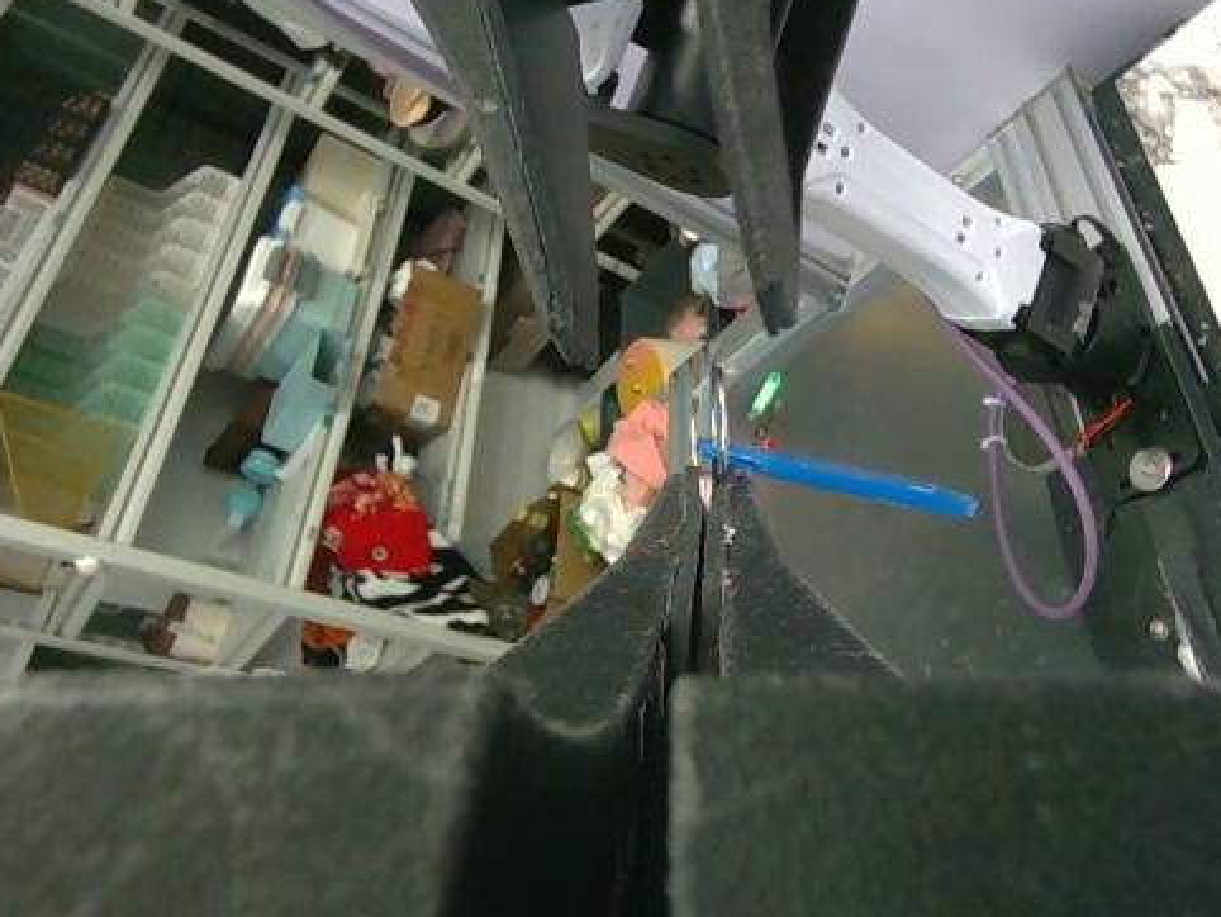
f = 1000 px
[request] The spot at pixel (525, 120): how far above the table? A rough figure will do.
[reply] 0.52 m
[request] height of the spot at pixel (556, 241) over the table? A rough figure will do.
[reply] 0.51 m
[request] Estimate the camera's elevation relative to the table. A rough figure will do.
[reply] 0.56 m
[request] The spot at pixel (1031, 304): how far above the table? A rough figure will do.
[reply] 0.14 m
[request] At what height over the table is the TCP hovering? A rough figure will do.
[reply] 0.48 m
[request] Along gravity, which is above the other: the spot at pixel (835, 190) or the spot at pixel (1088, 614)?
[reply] The spot at pixel (835, 190)
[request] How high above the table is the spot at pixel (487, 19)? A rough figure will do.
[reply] 0.53 m
